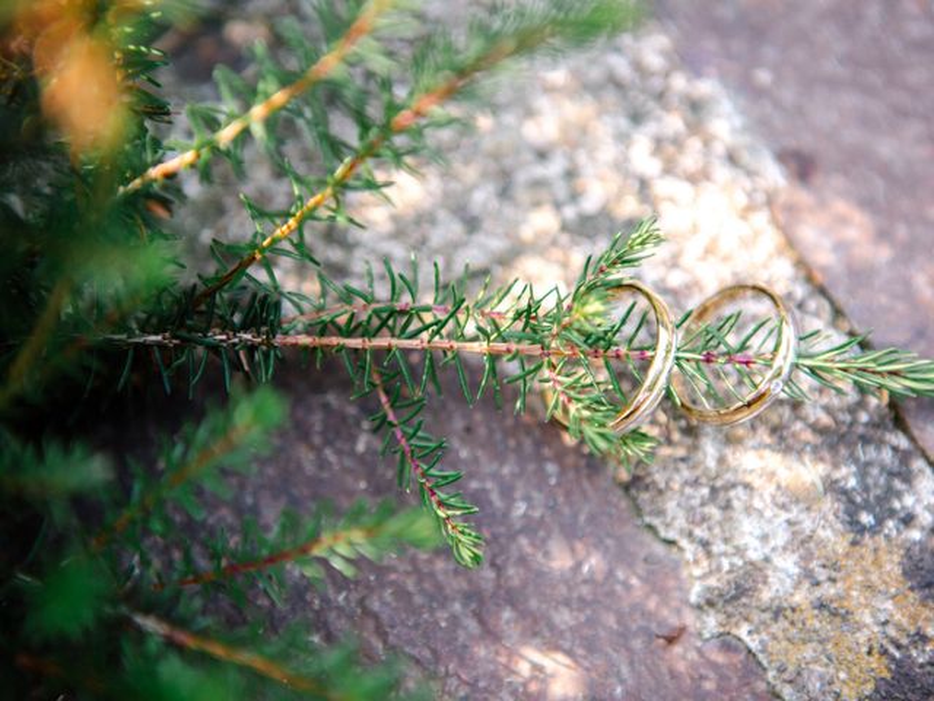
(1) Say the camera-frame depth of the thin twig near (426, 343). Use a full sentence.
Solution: The range from the camera to the thin twig near (426, 343) is 20.8 cm.
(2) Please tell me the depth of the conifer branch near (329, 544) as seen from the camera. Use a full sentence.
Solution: The conifer branch near (329, 544) is at a depth of 17.3 cm.
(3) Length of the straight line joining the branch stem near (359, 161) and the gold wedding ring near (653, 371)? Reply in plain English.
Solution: Straight-line distance, the branch stem near (359, 161) to the gold wedding ring near (653, 371): 5.7 cm.
